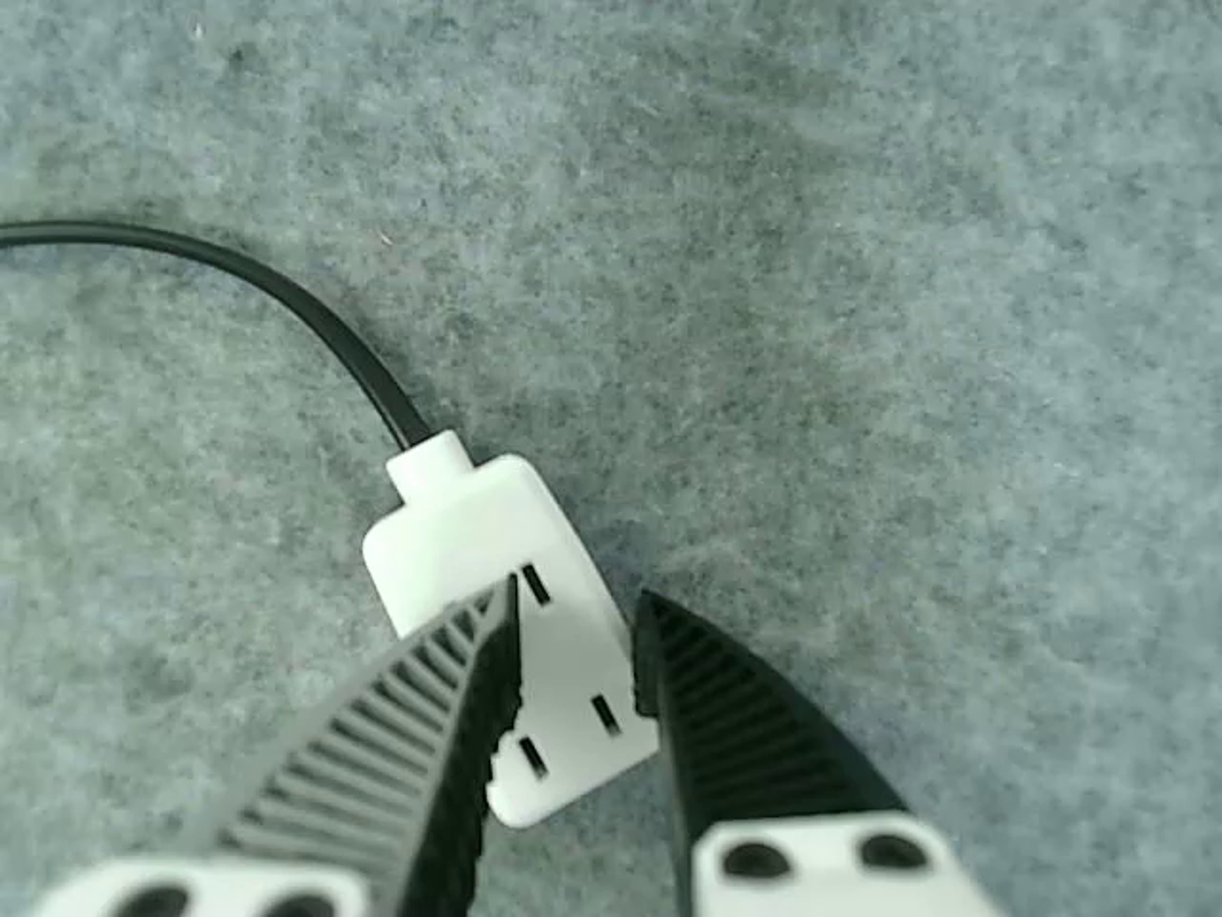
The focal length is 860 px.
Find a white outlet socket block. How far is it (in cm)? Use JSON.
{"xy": [489, 537], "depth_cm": 12.7}
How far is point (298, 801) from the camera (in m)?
0.080
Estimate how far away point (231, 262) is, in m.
0.131
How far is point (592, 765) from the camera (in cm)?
12.8
